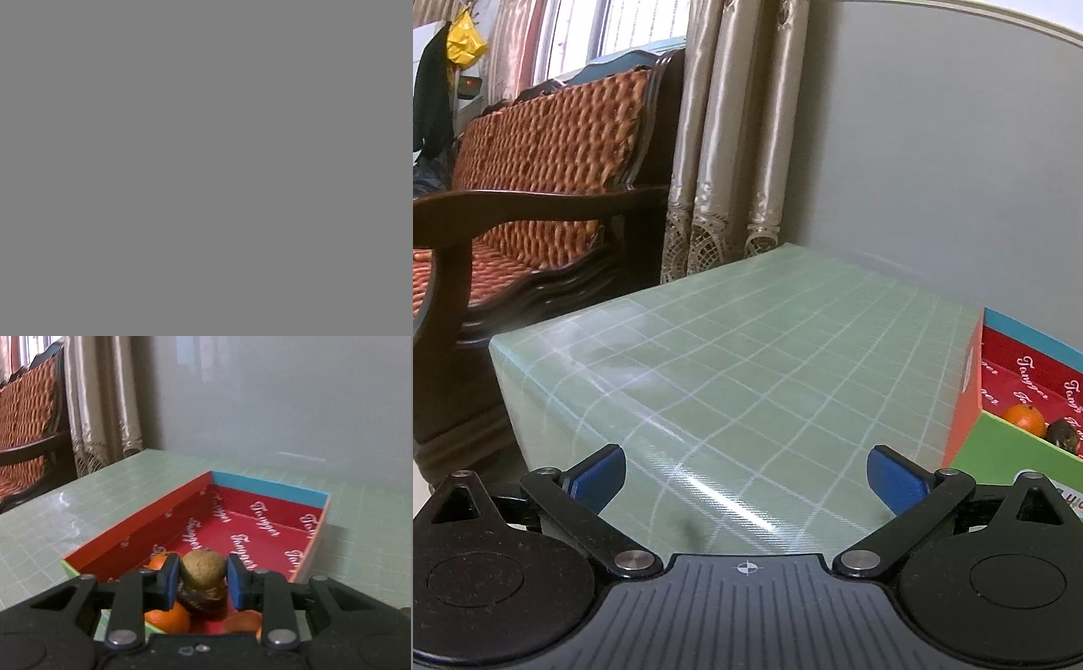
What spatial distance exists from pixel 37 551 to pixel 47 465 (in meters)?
0.596

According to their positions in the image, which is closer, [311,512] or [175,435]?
[311,512]

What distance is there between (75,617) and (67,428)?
865 millimetres

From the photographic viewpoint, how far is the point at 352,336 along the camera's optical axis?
1.223ft

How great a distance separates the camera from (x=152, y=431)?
2.494 ft

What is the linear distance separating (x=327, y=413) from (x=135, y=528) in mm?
413

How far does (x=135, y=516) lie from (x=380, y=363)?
1.561 feet

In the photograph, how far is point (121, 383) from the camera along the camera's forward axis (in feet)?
2.149

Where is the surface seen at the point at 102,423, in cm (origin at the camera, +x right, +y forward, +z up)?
(-28.6, 69.4, 22.0)

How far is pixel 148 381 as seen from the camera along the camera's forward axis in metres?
0.698

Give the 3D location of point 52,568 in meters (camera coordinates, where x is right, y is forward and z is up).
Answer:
(-0.181, 0.278, -0.079)

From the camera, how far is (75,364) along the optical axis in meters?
0.615

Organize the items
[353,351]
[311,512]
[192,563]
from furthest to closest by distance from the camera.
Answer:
[353,351], [311,512], [192,563]

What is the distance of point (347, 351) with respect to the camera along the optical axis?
0.390 metres

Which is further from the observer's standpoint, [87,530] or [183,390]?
[183,390]

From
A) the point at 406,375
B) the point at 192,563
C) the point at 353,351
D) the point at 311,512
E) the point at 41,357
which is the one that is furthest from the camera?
the point at 41,357

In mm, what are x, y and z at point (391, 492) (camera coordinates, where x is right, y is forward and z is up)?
(338, 410, 17)

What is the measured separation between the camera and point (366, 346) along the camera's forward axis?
365 millimetres

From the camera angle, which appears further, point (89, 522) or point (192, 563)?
point (89, 522)

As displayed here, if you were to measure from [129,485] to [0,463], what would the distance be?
17.56 inches

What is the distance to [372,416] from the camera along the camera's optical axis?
413 mm

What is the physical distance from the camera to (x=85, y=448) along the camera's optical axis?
0.700 metres

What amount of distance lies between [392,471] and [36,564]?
597 millimetres
